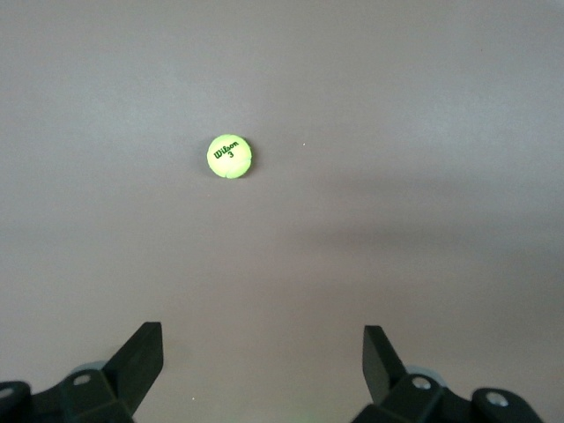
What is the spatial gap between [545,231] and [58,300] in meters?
0.891

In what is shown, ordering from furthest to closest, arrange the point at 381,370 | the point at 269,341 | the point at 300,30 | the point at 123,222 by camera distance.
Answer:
1. the point at 269,341
2. the point at 123,222
3. the point at 300,30
4. the point at 381,370

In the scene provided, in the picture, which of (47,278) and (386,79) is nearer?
(386,79)

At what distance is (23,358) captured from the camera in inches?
25.02

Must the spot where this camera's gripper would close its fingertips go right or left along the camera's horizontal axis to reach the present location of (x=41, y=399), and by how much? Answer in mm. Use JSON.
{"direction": "left", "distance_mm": 64}

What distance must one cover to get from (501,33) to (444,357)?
0.579 meters

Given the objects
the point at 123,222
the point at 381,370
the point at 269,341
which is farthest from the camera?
the point at 269,341

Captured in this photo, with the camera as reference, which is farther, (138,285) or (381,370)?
(138,285)

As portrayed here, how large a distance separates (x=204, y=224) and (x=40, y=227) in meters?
0.285

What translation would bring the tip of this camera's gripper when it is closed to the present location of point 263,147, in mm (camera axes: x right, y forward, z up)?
(-26, 407, 175)

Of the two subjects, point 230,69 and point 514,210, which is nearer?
point 230,69

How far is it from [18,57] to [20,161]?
6.44 inches

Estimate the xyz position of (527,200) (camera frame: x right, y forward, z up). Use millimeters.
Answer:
(430, 600, 26)

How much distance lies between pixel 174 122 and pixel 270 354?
0.453 meters

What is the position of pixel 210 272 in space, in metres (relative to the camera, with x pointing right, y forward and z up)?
(-0.134, 0.612, -0.103)

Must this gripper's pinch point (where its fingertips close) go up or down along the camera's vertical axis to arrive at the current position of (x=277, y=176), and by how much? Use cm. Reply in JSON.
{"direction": "up", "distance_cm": 12.8}

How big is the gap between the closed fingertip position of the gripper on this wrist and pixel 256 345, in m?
0.513

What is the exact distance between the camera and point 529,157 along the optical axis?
0.585 meters

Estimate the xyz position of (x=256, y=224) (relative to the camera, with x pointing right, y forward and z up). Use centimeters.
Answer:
(-4.9, 59.6, -1.6)

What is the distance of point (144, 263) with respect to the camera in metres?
0.605

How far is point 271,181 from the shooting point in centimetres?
58.3

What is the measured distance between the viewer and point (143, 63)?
541 mm

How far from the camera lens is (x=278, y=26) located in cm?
53.5

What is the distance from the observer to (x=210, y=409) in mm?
666

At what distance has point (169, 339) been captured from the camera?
0.635 meters

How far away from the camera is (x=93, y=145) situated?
0.564 meters

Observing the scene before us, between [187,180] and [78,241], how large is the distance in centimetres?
22.3
